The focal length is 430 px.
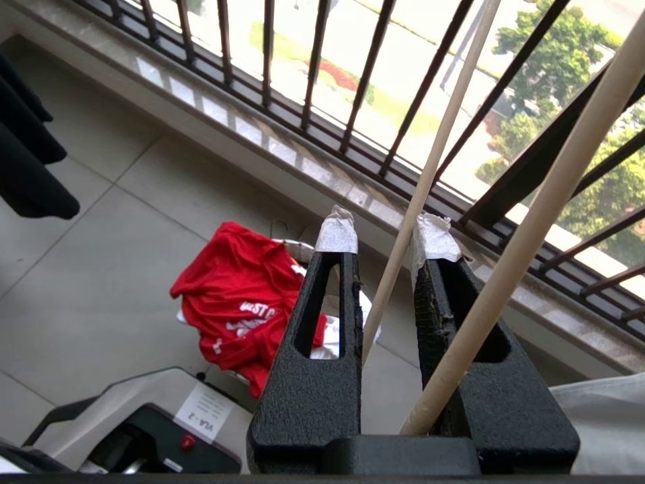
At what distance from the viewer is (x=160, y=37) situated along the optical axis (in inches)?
51.83

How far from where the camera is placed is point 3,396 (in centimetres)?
123.1

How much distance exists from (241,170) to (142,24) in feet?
1.685

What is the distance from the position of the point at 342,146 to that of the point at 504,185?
0.446 metres

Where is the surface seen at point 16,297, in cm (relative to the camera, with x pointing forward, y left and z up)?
(132.6, 89.5, -16.3)

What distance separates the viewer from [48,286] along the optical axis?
52.98 inches

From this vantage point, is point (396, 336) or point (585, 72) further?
point (396, 336)

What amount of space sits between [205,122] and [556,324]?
1170mm

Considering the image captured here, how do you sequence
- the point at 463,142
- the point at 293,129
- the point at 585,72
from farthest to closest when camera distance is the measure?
the point at 293,129, the point at 463,142, the point at 585,72

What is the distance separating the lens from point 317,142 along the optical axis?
1251 mm

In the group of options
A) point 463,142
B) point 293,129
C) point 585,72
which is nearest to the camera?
point 585,72

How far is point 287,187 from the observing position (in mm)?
1405

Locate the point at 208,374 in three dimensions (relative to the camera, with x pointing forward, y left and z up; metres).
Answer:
(1.257, 0.321, -0.376)

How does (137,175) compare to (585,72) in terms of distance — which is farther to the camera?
(137,175)

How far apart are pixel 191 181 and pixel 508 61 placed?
108.5 centimetres

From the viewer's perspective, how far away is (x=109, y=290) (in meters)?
1.361

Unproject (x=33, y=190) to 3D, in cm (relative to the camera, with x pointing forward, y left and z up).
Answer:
(81.1, 51.7, 9.2)

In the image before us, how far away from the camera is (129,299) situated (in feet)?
4.451

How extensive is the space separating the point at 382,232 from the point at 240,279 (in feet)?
1.479

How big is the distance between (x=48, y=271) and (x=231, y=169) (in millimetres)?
639

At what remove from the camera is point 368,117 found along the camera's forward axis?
1.133 metres

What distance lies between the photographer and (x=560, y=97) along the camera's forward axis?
31.56 inches
